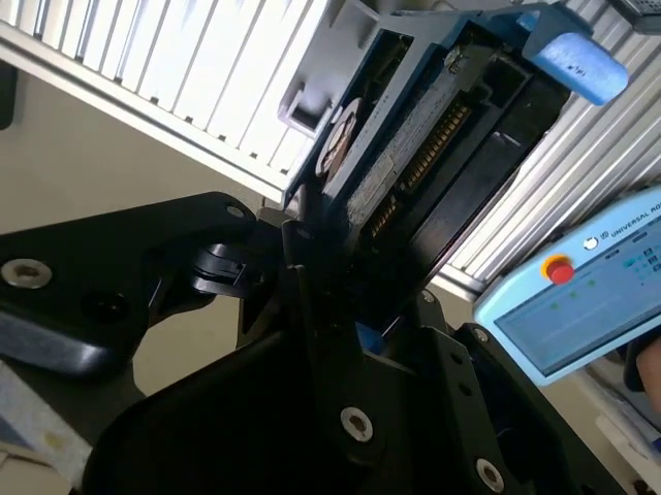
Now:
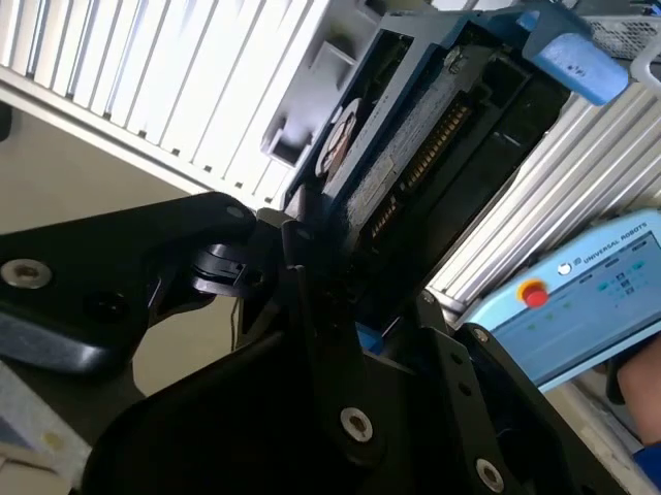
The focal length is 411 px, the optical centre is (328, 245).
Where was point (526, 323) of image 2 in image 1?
[548, 302]
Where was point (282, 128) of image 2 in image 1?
[301, 91]
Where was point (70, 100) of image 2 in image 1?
[80, 63]
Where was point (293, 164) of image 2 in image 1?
[313, 129]
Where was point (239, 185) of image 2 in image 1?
[254, 155]
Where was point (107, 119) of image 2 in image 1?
[118, 83]
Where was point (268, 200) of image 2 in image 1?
[283, 172]
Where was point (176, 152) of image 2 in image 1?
[189, 119]
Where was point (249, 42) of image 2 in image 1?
[267, 1]
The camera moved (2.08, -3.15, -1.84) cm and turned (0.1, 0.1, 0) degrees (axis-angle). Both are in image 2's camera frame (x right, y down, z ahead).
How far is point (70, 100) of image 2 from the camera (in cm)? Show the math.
Match in image 1: (80, 63)
Lens distortion: small
Corrected for the turn = (80, 63) rotated by (-0.1, -0.1, 0) degrees = (79, 64)
Disparity in y = 64 - 100 = -36 px
Pixels from centre = 64 - 245 = -181 px
Depth = (focal length · move down - pixels from centre · move ahead) / disparity = (411 · (-3.15) - (-181) · (-1.84)) / (-36) = (-1294.65 - 333.04) / (-36) = -1627.69 / (-36) = 45.2 cm
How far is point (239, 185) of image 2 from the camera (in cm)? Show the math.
Match in image 1: (254, 155)
Lens distortion: small
Corrected for the turn = (254, 155) rotated by (-0.1, -0.1, 0) degrees = (253, 156)
Disparity in y = 156 - 185 = -29 px
Pixels from centre = 156 - 245 = -89 px
Depth = (focal length · move down - pixels from centre · move ahead) / disparity = (411 · (-3.15) - (-89) · (-1.84)) / (-29) = (-1294.65 - 163.76) / (-29) = -1458.41 / (-29) = 50.3 cm
